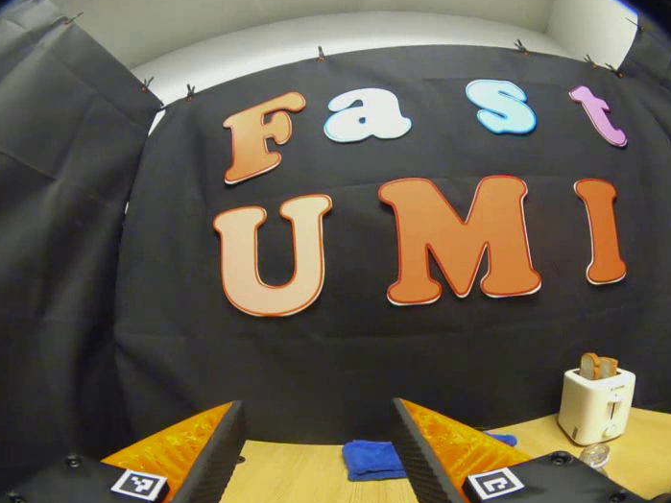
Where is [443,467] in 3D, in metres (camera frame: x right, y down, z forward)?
(0.038, 0.078, 0.072)

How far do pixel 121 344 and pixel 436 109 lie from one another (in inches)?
47.09

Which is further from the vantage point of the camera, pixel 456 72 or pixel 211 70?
pixel 211 70

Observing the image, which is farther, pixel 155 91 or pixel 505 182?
pixel 155 91

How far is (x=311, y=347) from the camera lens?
0.686 meters

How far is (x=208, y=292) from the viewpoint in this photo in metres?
0.759

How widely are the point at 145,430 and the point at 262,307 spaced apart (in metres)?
0.603

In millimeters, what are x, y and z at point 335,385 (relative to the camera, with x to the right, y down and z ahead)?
(4, 356, 658)

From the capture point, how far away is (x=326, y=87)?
874mm

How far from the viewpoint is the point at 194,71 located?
3.377 ft

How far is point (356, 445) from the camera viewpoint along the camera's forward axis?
57.2 cm

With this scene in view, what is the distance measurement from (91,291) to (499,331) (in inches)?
40.12

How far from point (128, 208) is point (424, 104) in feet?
3.202

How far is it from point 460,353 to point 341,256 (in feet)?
1.236

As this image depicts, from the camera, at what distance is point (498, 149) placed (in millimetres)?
700

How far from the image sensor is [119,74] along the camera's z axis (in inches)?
28.45

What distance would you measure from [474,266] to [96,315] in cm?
95.6

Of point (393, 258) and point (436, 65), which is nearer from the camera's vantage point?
point (393, 258)

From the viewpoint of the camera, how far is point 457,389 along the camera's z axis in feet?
1.979

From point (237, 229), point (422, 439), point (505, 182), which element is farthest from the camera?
point (237, 229)

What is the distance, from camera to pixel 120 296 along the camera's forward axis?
2.370 ft

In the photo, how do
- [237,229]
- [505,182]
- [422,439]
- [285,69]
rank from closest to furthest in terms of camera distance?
[422,439] < [505,182] < [237,229] < [285,69]

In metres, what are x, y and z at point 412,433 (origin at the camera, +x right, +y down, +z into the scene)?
(0.032, 0.081, 0.100)
